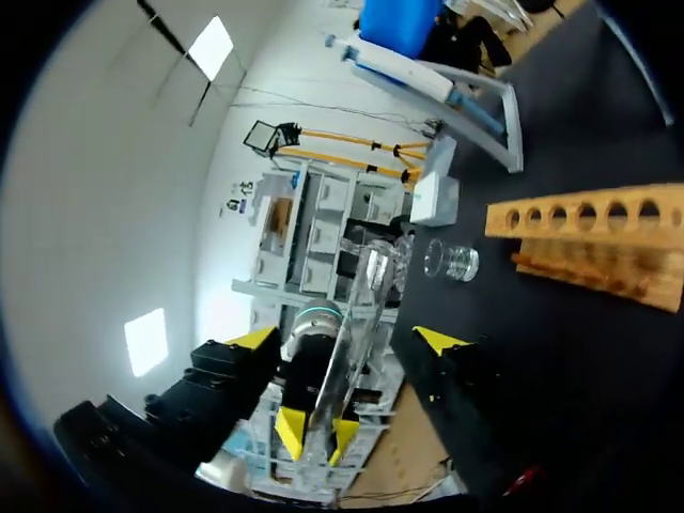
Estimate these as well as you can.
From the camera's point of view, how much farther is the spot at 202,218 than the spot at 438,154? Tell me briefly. 172 cm farther.
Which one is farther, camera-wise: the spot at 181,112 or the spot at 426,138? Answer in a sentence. The spot at 426,138 sits farther back.
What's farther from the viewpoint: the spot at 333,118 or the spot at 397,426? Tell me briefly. Looks like the spot at 333,118.
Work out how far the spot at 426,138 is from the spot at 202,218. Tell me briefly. Around 276 cm.
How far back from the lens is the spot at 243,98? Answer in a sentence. I'd estimate 215 cm.
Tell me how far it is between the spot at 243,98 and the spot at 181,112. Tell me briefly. 102 cm
